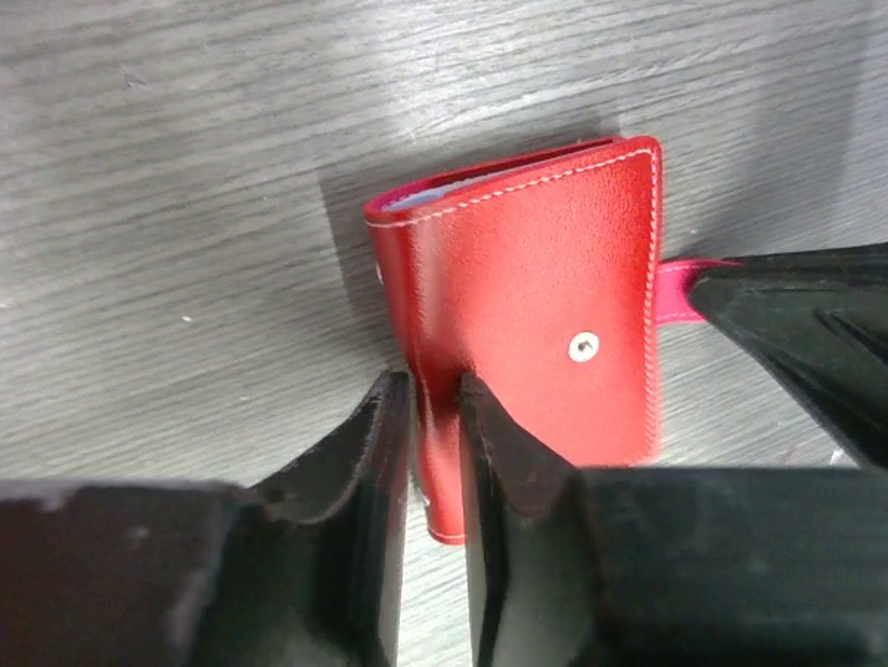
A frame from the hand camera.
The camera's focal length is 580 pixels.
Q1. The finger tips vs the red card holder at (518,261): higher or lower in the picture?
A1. In the picture, the finger tips appear lower than the red card holder at (518,261).

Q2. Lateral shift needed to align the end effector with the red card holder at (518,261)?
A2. That's 2 cm right.

